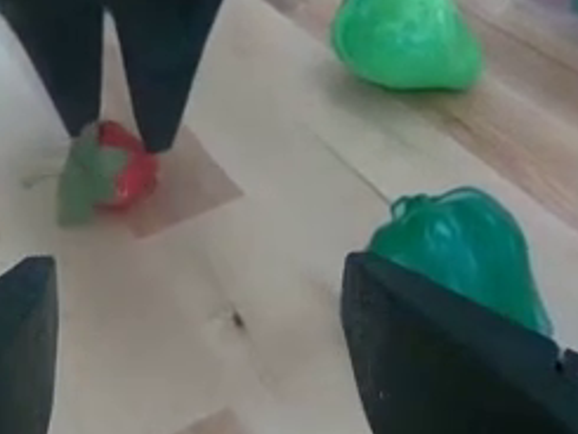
extra depth of the surface at x=406, y=34 over the surface at x=491, y=260: 9.9 centimeters
Distance (the surface at x=491, y=260, the surface at x=142, y=338): 10.6 centimeters
point-to-point distance the surface at x=406, y=34–the surface at x=97, y=366: 18.2 centimeters
deeper object, the surface at x=97, y=366 vs the surface at x=470, y=149: the surface at x=470, y=149
depth at the surface at x=142, y=338: 24.5 centimeters
